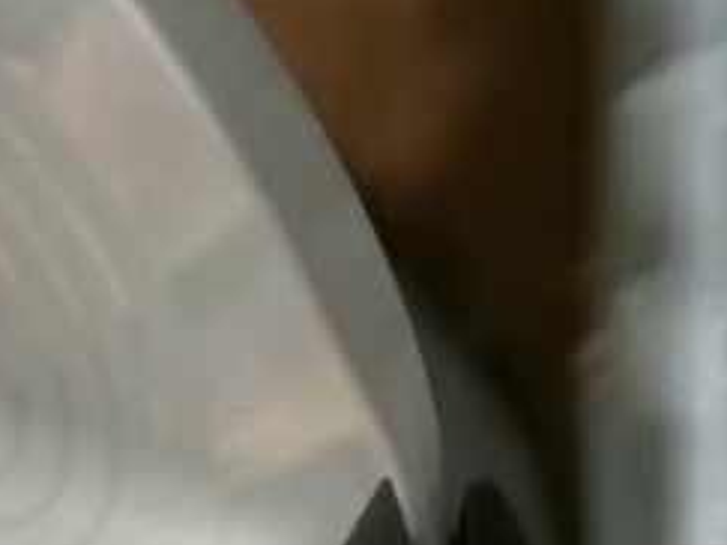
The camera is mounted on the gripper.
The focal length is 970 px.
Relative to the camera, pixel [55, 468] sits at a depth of 13.7 centimeters.
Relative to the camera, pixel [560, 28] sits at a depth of 24.3 centimeters.
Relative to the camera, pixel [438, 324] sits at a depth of 26.1 centimeters.
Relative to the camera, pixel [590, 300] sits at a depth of 25.5 centimeters.
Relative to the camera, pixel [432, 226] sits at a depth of 25.6 centimeters.
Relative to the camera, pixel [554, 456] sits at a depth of 26.5 centimeters.
